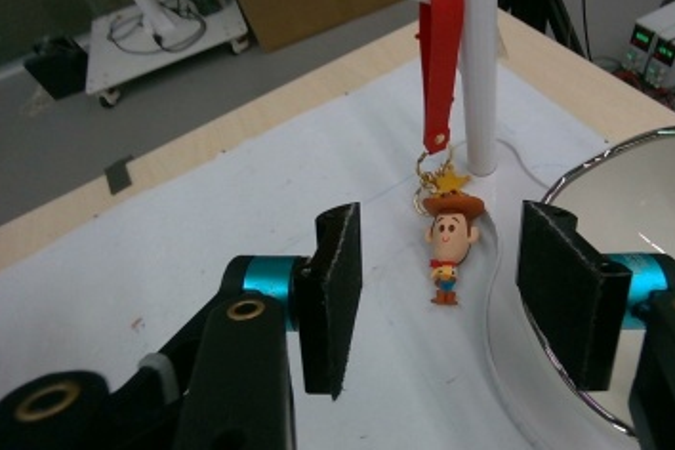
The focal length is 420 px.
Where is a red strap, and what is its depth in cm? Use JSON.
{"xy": [441, 14], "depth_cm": 19.6}
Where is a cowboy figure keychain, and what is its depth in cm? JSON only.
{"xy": [452, 206], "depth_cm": 26.5}
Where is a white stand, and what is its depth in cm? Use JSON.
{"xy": [117, 65], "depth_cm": 163.2}
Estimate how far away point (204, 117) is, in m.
1.475
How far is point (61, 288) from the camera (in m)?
0.323
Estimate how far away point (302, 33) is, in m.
1.651
